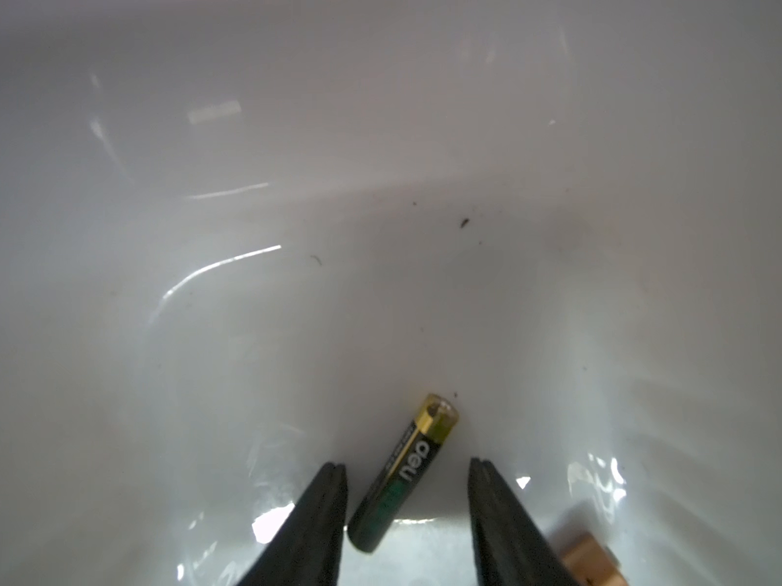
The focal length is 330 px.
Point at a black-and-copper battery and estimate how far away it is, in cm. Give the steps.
Pixel: (437, 418)
Endpoints: (354, 545), (447, 401)
Apparent size = sqrt((447 - 354)^2 + (545 - 401)^2) = 171 px
Real size: about 4.6 cm
Distance from the camera = focal length * real size / apparent size = 330 * 4.6 / 171 = 8.9 cm
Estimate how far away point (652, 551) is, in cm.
10.5
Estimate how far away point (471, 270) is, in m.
0.09
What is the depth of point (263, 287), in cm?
9.0
